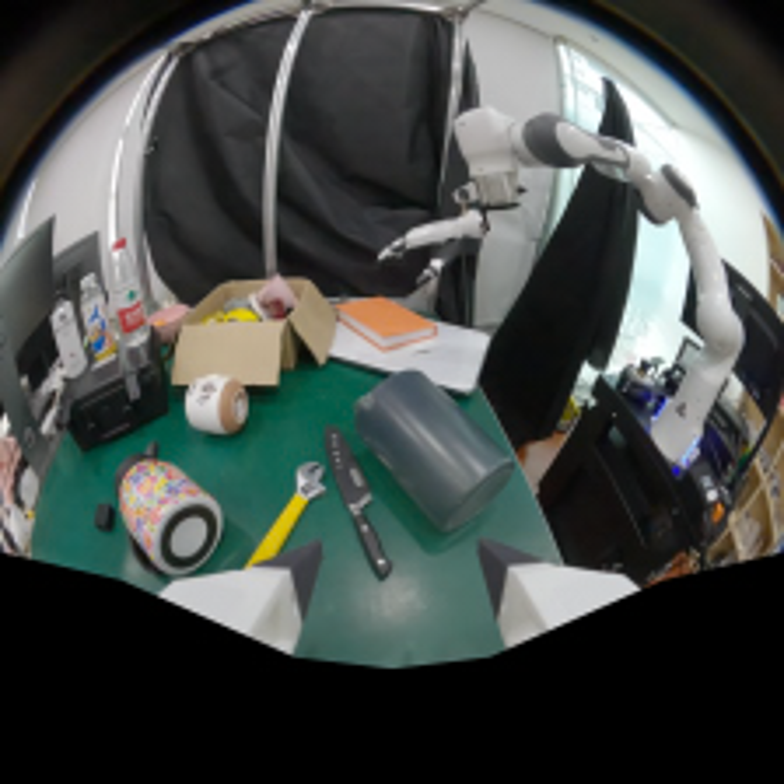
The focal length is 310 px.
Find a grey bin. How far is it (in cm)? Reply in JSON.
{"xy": [435, 453], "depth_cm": 32.5}
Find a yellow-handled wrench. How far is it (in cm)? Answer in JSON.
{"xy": [288, 516], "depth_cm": 35.2}
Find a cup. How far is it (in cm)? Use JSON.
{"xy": [169, 516], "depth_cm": 23.1}
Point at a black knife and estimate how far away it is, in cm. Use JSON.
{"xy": [358, 502], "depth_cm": 38.2}
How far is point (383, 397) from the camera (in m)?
0.371
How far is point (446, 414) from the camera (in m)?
0.352
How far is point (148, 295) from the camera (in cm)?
74.7
